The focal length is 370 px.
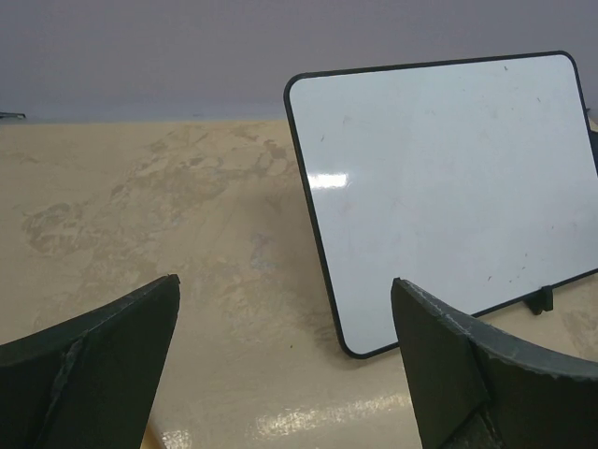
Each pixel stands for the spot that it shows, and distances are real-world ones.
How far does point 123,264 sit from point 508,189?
18.45 inches

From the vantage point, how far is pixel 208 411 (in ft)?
1.126

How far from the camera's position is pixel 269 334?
1.302 ft

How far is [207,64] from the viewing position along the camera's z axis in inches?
21.56

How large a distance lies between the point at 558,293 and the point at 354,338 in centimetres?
31.3

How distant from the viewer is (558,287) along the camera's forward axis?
1.605 ft

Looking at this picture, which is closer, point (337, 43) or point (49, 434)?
point (49, 434)

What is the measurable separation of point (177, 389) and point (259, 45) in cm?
47.3

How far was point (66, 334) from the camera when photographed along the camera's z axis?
0.266 ft

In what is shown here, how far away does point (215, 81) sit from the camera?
57.4 centimetres

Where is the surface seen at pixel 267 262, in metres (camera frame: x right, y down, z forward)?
(-0.046, 0.043, 0.451)

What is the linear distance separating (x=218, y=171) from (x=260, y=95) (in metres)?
0.169

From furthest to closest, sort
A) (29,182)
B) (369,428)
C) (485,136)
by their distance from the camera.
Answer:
(29,182)
(485,136)
(369,428)

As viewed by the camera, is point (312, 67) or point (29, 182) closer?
point (29, 182)

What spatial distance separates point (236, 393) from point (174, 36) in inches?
18.51

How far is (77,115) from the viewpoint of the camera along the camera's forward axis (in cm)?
56.0

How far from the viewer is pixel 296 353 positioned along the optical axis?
388 mm

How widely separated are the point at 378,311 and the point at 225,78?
1.399 feet

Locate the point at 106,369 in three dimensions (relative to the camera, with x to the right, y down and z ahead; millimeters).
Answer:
(-49, 35, 89)

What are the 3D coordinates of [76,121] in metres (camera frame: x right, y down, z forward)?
(-0.355, -0.165, 0.559)

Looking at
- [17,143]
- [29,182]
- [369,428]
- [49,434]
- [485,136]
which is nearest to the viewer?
[49,434]

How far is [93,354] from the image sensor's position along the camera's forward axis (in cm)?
8.4

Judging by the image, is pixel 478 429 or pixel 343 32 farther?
pixel 343 32
